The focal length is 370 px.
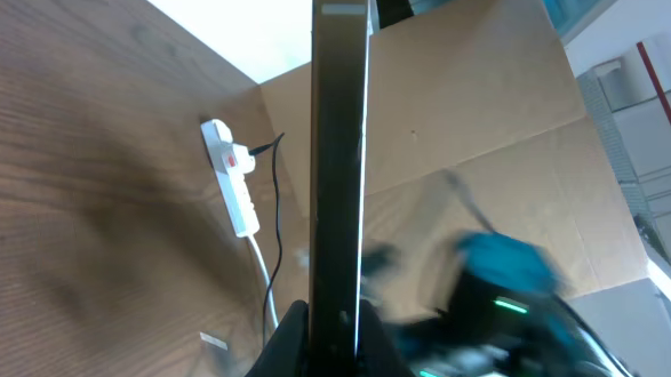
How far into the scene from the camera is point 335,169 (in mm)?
70

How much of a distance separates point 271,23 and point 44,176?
0.606 m

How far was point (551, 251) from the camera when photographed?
90.8 cm

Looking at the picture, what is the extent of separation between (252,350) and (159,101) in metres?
0.389

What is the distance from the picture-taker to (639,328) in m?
2.720

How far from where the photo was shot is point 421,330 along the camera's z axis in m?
0.278

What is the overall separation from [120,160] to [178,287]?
0.525 feet

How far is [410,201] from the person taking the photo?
0.983 metres

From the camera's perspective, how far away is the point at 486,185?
0.940m

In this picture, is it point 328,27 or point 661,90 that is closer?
point 328,27

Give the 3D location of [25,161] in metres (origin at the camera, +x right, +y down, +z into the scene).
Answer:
(-0.257, -0.022, 0.302)

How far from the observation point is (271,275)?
704 millimetres

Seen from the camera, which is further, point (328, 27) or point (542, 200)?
point (542, 200)

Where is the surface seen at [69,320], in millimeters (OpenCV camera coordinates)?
(-214, 106, 292)

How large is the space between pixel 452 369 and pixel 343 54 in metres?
0.265

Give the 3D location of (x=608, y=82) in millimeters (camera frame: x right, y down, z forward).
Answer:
(1952, -756, 2653)

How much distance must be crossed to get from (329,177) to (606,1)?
7.292ft

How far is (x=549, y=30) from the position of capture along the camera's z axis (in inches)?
35.54

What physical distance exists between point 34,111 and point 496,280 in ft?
1.325

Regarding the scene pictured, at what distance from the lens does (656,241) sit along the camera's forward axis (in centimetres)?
259.6

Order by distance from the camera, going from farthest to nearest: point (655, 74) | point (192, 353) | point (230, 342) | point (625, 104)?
point (625, 104), point (655, 74), point (230, 342), point (192, 353)

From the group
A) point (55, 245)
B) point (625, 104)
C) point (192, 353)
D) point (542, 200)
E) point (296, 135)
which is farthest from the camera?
point (625, 104)
